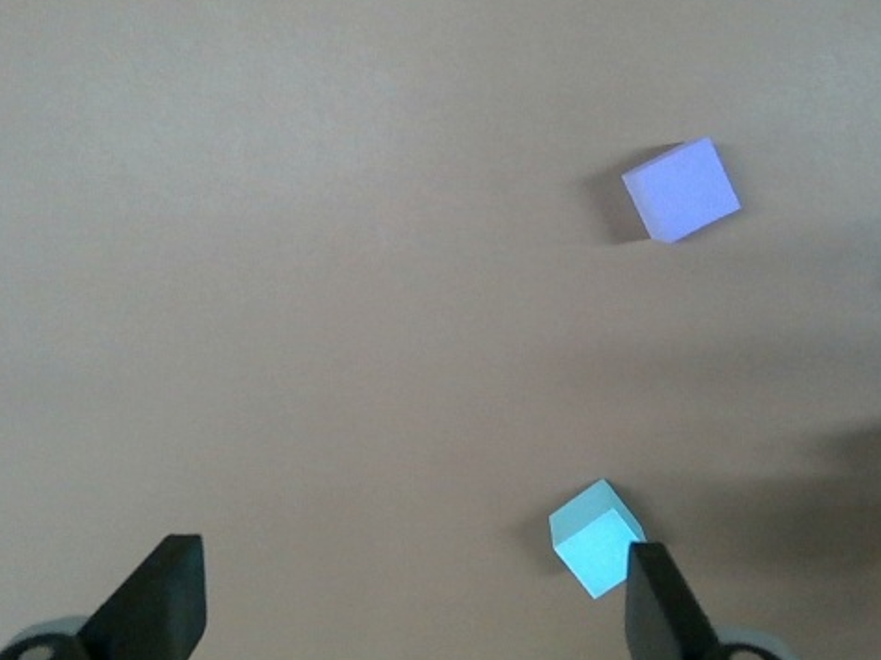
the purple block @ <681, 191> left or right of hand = right
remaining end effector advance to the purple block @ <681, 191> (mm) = 384
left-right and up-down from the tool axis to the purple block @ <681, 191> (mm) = 174 to the right, then 115 up
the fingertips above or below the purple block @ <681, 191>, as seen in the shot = below
